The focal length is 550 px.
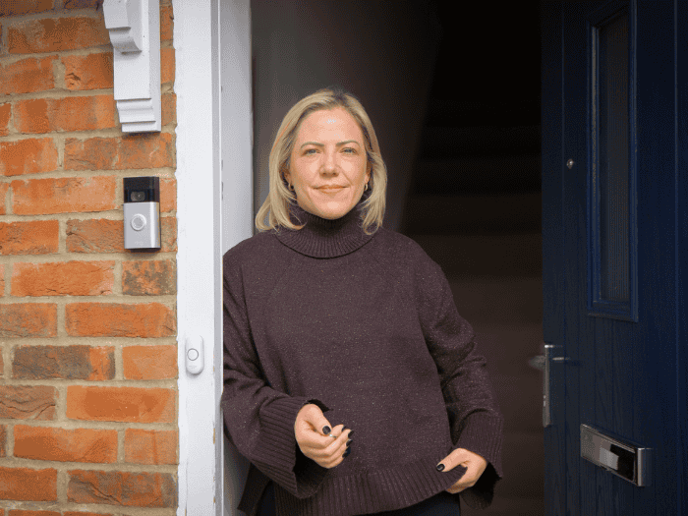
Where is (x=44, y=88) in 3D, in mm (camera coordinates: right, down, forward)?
(-656, -370, 1194)

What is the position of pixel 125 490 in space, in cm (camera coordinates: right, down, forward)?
(-47, 50, 117)

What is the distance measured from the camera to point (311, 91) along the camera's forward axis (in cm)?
228

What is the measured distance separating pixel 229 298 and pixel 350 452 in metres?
0.43

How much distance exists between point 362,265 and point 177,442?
56cm

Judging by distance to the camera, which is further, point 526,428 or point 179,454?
point 526,428

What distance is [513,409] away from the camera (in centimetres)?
311

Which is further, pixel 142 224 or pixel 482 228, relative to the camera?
pixel 482 228

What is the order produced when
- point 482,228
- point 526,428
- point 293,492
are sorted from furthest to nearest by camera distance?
1. point 482,228
2. point 526,428
3. point 293,492

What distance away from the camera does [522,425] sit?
307 cm

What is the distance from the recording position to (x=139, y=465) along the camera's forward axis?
3.82ft

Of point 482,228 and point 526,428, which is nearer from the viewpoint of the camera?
point 526,428

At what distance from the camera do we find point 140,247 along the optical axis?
1.13 metres

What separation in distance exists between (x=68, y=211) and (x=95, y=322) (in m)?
0.25

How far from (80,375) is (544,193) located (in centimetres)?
141

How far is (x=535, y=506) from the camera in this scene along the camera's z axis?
277 centimetres

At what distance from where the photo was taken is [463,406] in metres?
1.31

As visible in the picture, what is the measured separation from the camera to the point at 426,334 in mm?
1304

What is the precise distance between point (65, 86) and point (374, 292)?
82 centimetres

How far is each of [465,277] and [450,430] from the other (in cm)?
238

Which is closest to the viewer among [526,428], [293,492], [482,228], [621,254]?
[293,492]

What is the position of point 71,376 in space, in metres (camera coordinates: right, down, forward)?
(-0.59, 0.26, 1.18)

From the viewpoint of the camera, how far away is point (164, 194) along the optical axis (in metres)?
1.16
